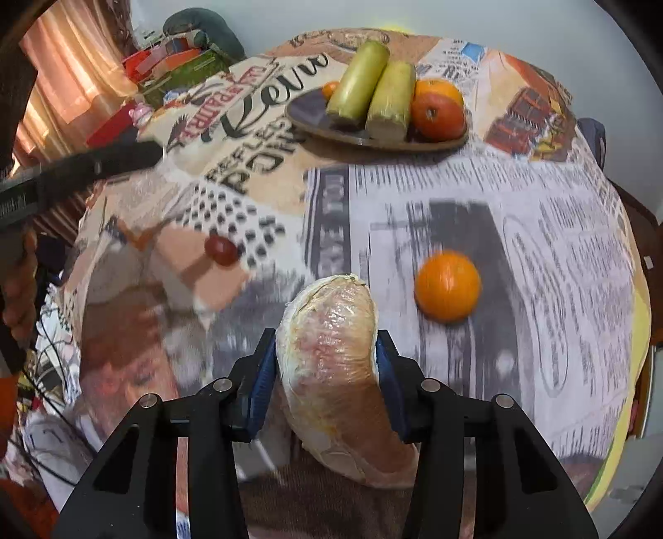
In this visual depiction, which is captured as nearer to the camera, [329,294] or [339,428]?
[339,428]

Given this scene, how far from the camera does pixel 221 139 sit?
27.1 cm

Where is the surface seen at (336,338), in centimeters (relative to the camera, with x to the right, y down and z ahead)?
(0.5, 2.6, 10.2)

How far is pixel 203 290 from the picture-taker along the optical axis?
0.509ft

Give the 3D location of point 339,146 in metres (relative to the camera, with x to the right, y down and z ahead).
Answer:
(0.015, -0.117, 0.215)

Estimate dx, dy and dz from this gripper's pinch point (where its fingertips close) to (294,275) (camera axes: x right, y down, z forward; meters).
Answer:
(-0.018, -0.036, 0.024)

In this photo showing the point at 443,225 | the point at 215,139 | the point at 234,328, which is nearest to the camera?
the point at 234,328

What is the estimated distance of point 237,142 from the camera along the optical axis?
0.251 m

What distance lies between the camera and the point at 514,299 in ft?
0.414

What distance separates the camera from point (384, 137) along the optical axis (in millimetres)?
192

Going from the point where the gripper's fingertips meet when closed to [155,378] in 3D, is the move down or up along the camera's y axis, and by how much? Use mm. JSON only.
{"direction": "down", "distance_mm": 24}

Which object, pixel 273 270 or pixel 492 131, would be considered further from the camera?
pixel 492 131

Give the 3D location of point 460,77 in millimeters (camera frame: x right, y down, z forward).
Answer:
(211, -306, 265)

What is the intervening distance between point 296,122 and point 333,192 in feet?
0.264

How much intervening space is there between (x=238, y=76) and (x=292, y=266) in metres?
0.444

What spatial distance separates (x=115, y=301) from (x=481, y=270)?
0.906ft

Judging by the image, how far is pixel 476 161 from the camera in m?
0.182

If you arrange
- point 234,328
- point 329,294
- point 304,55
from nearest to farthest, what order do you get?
point 329,294, point 234,328, point 304,55

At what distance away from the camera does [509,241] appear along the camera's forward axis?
14.6 cm

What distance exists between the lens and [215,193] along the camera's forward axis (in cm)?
21.1

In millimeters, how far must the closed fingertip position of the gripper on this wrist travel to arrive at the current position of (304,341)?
30

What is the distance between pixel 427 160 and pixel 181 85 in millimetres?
1461

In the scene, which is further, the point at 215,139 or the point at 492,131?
the point at 215,139

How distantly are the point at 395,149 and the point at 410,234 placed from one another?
2.84 inches

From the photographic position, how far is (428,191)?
174 millimetres

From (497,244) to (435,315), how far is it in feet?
0.255

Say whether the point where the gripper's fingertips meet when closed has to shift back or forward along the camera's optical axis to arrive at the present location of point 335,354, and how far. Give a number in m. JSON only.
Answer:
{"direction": "back", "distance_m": 0.029}
